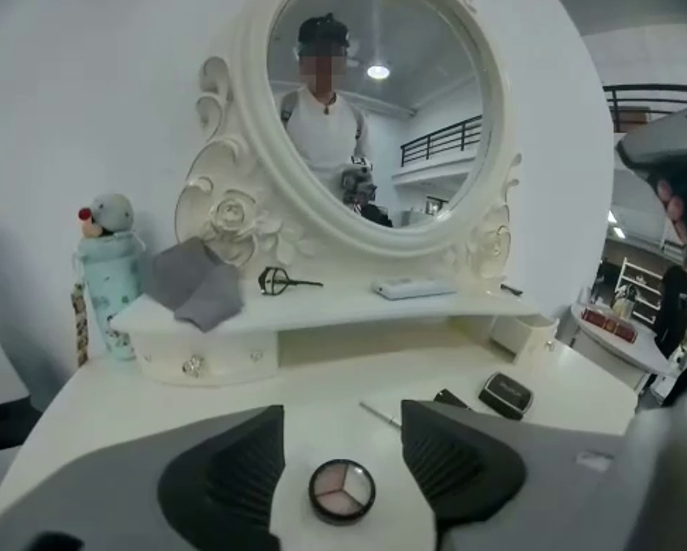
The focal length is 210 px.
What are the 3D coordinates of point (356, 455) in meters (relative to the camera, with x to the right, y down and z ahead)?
(0.012, 0.161, 0.151)

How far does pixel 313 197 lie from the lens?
0.958 ft

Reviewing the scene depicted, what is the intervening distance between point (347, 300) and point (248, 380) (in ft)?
0.53

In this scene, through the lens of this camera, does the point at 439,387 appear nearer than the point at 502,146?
Yes

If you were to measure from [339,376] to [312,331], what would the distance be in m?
0.12

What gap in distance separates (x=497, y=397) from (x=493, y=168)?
0.43 m

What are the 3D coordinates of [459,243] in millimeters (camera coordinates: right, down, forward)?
(236, -69, 409)

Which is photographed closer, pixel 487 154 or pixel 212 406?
pixel 212 406

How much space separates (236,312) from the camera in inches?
7.89

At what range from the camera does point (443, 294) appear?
1.151ft

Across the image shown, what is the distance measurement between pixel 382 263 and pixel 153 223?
358mm

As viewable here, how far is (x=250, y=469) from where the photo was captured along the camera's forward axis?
5.3 centimetres

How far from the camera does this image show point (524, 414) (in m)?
0.18

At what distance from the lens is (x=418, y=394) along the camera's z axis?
235 millimetres

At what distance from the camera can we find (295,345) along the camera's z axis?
31.2 cm

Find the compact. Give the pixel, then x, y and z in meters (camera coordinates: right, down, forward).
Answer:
(342, 492), at (0.000, 0.163, 0.113)

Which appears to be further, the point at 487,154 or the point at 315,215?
the point at 487,154

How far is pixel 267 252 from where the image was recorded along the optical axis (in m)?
0.30
